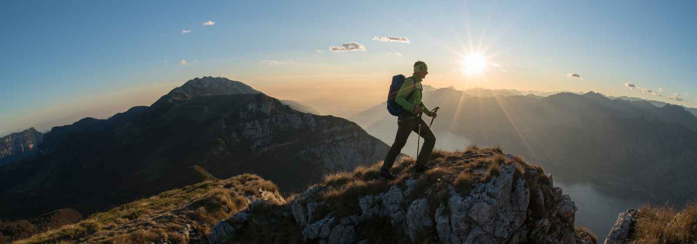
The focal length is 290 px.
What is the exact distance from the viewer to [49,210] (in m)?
69.5

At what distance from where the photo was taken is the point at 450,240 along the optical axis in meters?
7.09

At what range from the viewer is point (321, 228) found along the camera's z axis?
8.82 meters

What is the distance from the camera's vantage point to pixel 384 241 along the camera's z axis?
8.02m

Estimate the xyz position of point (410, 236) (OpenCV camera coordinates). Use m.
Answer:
(1.64, 3.05, 7.66)

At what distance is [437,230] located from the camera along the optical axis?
24.0 ft

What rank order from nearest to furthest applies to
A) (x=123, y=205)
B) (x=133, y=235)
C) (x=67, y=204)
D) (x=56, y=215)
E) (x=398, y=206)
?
(x=398, y=206), (x=133, y=235), (x=123, y=205), (x=56, y=215), (x=67, y=204)

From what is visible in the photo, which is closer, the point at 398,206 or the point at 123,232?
the point at 398,206

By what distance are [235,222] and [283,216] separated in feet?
6.05

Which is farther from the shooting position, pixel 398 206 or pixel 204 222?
pixel 204 222

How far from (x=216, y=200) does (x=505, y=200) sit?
39.5ft

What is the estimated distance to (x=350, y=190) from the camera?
9.83m

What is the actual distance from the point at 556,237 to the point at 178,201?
17615 millimetres

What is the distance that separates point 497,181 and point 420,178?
2.18 metres

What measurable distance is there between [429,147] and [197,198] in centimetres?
1230

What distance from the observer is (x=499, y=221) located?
726 centimetres

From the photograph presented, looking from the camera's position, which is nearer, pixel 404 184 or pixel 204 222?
pixel 404 184

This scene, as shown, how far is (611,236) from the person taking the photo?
8.55 m

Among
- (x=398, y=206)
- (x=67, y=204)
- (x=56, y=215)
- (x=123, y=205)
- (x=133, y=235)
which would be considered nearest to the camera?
(x=398, y=206)

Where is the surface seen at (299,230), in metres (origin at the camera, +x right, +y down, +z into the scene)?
(-1.64, 3.61, 9.62)

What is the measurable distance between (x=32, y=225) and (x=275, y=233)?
43.8 metres

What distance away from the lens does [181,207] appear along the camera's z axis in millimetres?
13430

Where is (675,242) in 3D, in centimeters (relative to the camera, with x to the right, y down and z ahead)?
(758, 280, 670)
